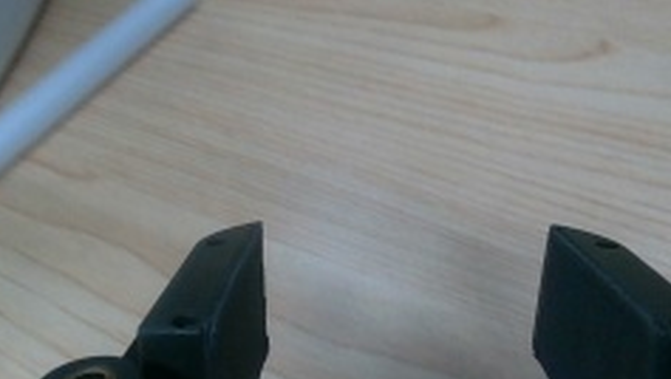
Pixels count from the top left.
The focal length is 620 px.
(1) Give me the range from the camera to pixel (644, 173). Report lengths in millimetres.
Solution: 156 millimetres or so.
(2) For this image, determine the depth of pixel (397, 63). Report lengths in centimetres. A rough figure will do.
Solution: The camera is 19 centimetres from pixel (397, 63).
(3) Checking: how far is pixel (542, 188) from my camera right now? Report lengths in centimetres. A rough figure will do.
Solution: Close to 16 centimetres.
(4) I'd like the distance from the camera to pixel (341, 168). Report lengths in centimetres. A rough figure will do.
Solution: It's about 17 centimetres away.
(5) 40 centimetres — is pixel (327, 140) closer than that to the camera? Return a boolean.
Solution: true
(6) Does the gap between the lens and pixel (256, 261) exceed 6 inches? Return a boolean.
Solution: false
